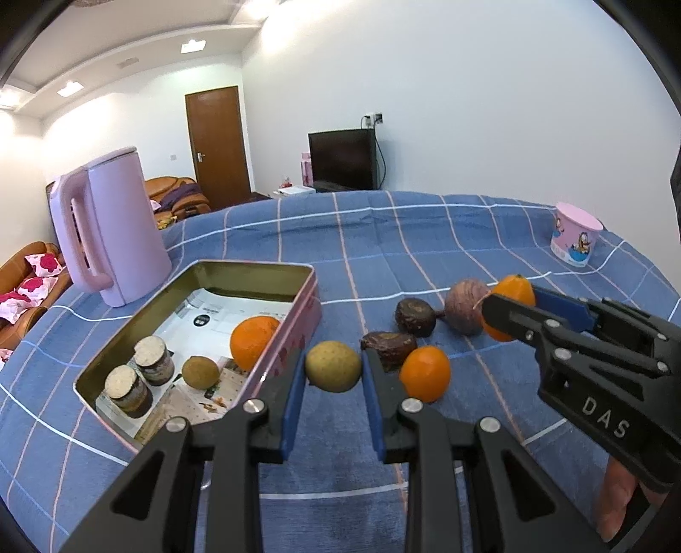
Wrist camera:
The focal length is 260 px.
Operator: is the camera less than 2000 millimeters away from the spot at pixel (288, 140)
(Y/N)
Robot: N.
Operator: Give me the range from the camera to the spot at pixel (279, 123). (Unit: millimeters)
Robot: 2557
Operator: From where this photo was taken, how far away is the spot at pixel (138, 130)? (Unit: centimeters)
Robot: 249.5
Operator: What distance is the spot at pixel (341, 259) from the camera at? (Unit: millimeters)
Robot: 342
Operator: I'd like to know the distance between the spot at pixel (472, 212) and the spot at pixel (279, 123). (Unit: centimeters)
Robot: 297.6
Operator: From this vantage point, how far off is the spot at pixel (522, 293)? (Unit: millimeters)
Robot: 118
